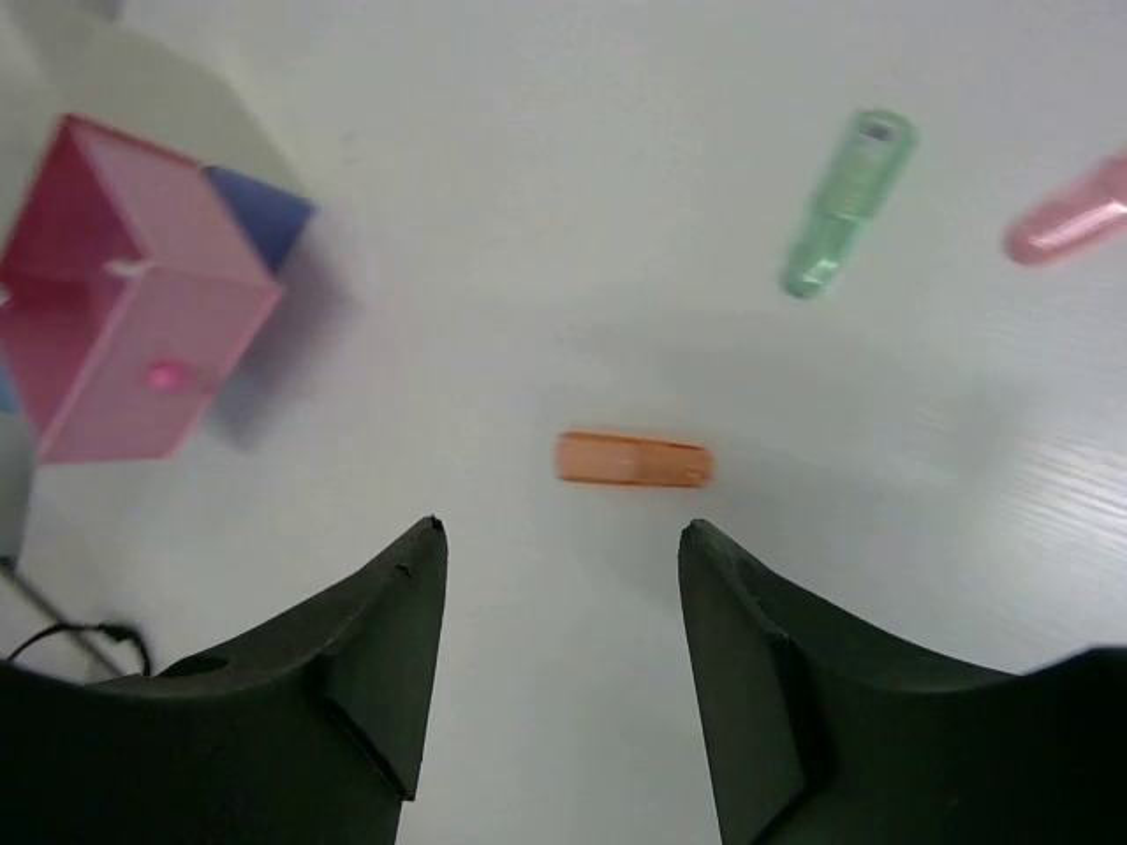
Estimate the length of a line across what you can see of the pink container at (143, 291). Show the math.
True span ≈ 19.0 cm
Edges: (62, 461), (189, 159)
Span in pixels = √((189 - 62)² + (461 - 159)²) = 328 px
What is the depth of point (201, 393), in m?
0.413
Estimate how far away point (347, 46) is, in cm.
48.3
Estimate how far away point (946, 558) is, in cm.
29.1
